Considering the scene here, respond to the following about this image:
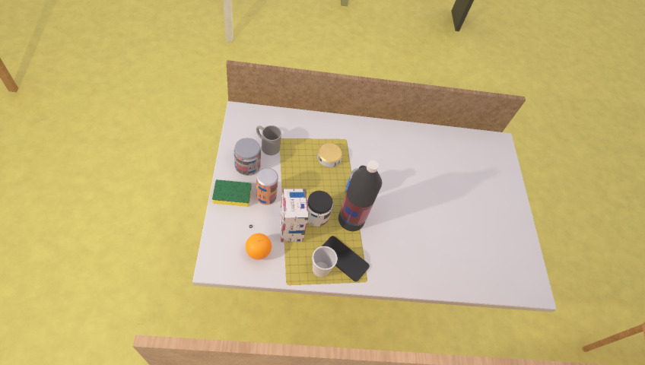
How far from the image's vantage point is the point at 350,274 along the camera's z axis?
4.448 ft

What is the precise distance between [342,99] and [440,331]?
131.1 centimetres

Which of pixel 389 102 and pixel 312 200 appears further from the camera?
pixel 389 102

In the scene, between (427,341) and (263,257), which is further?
(427,341)

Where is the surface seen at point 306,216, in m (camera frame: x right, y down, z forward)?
(-0.044, 0.095, 1.271)

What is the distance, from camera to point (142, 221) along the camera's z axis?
2.38 m

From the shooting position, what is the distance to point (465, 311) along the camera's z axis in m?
2.35

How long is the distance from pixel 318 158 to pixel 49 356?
4.969ft

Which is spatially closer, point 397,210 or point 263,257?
point 263,257

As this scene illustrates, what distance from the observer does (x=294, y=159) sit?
156.9cm

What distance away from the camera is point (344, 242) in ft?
4.66

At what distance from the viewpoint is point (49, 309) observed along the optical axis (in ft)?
6.85

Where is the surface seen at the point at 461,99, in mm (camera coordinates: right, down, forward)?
(530, -318, 1721)

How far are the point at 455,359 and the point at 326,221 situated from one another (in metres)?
0.66

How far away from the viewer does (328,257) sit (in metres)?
1.34

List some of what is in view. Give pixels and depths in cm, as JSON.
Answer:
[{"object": "mug", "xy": [270, 134], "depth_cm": 156.4}, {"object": "jar", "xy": [319, 207], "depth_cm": 136.6}, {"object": "phone", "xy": [347, 259], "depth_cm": 138.2}, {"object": "box", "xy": [293, 215], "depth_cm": 126.7}]

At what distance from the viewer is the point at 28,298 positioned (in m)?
2.10

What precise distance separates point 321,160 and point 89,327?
139.7cm
